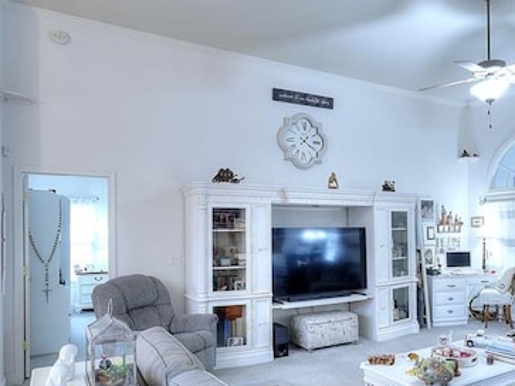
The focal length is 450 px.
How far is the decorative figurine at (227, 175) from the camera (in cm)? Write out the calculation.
Opposite edges: (212, 177), (243, 178)
True size ≈ 33.1 cm
Apparent size = √((243 - 212)² + (178 - 177)²) = 31 px
Distance = focal length × true size / apparent size = 450 × 33.1 / 31 = 480.5 cm
